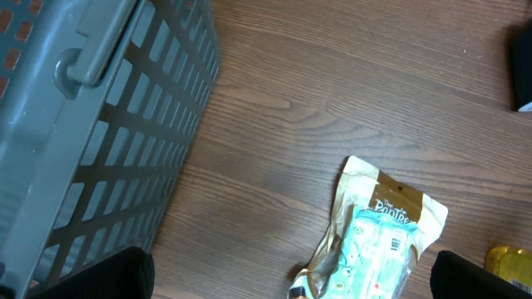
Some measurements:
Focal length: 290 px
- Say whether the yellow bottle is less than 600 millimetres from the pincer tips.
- Yes.
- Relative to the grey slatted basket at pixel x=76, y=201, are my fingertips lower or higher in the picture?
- Lower.
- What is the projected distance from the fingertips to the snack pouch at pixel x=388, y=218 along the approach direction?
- 213 millimetres.
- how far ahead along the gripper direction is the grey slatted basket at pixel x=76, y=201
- 71 millimetres.
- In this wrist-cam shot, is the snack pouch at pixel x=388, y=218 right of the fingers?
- Yes.
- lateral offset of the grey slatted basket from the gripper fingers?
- 123 millimetres left.
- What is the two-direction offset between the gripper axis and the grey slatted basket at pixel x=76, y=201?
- 123 millimetres left and 24 millimetres down.
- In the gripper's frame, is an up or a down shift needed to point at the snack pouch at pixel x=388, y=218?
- Down.
